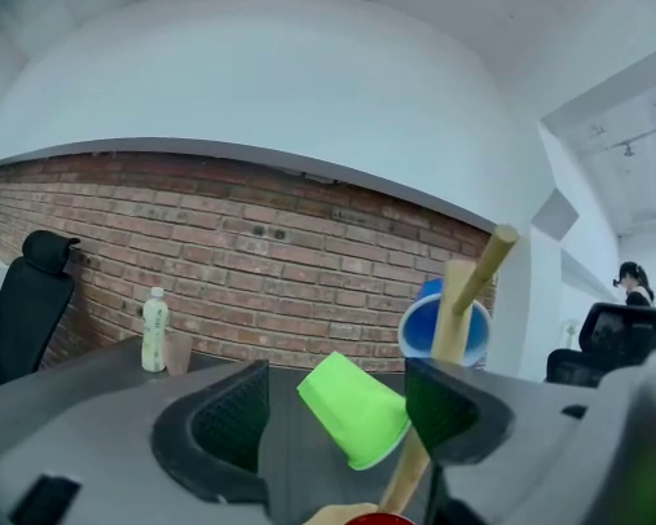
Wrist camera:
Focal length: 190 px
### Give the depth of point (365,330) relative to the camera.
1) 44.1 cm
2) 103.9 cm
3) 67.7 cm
3) 67.7 cm

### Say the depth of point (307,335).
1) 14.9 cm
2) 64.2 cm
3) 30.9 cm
2) 64.2 cm

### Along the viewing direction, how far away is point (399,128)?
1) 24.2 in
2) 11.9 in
1) 24.2 in

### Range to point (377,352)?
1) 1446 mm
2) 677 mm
2) 677 mm

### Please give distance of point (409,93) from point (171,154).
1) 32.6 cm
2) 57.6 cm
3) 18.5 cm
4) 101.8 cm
4) 101.8 cm

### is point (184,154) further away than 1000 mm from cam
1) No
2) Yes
1) No

